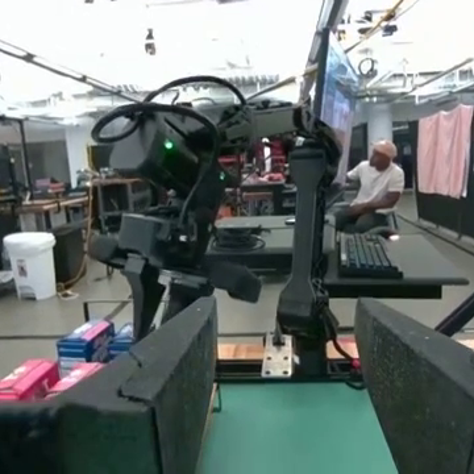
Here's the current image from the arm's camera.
Prompt: gripper has to go left to reach the red box near (24, 386)? Return JSON.
Response: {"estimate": true}

Prompt: Homework: in the wrist camera image, how far above or below the gripper axis is the red box near (24, 386)? (in cm) Roughly is fine. Return JSON. Count down as positive.
Response: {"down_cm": 23}

Prompt: Camera-to-red box near (24, 386) range? (in cm) Roughly is fine. Return JSON.
Response: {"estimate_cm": 42}

